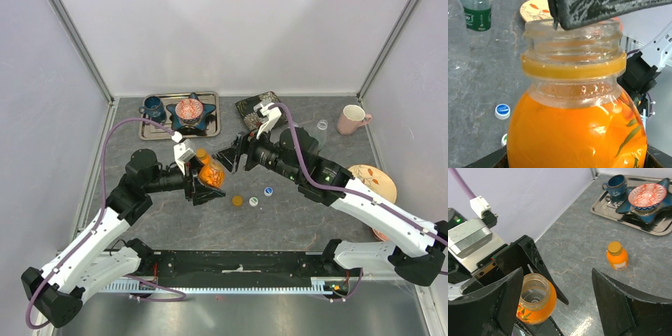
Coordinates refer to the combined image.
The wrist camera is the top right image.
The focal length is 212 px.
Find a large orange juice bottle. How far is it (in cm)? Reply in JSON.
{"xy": [573, 139], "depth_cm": 7.5}
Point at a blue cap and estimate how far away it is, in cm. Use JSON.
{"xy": [503, 111], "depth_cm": 43.8}
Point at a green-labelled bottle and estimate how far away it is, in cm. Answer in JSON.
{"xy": [477, 10], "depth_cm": 43.6}
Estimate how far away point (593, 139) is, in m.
0.076
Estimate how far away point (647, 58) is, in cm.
46.8
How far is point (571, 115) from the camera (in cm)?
7.7
